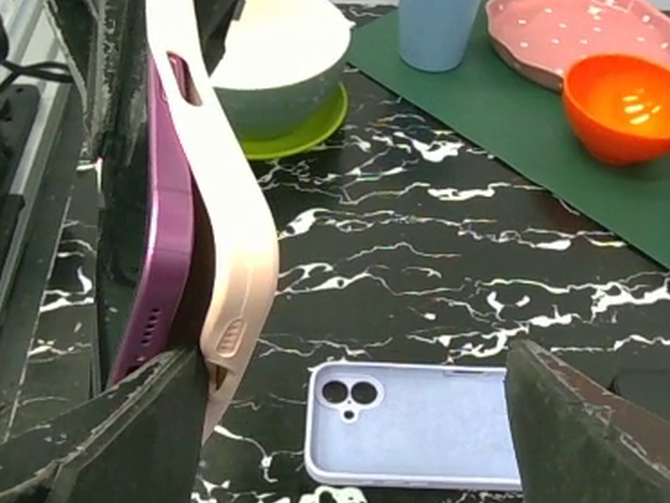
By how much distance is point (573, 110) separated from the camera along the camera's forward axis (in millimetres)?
551

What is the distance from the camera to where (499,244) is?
1.709ft

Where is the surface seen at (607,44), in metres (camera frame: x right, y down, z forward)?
(0.271, -0.205, 0.690)

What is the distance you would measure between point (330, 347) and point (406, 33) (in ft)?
1.084

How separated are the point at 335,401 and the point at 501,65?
1.305ft

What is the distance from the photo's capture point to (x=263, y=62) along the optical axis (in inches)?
23.52

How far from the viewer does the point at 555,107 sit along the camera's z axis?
0.631 m

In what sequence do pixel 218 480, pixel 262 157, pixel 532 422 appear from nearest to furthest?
pixel 532 422
pixel 218 480
pixel 262 157

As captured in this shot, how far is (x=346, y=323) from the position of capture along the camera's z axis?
1.533 feet

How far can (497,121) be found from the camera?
2.019 ft

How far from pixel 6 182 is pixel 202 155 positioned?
458mm

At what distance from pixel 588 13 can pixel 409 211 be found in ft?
1.161

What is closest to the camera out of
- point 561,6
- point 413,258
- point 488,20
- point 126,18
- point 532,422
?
point 532,422

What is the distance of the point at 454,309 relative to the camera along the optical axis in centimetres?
47.8

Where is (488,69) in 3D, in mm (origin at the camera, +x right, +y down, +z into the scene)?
(147, -173, 668)

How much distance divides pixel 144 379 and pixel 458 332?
0.365 m

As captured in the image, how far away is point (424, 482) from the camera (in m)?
0.386

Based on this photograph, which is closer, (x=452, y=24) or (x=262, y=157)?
(x=262, y=157)

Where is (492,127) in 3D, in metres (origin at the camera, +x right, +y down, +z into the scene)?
(0.137, -0.108, 0.609)

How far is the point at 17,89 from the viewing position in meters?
0.605

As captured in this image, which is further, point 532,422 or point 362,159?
point 362,159

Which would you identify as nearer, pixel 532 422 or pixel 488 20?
pixel 532 422

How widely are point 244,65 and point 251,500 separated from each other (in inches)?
14.12
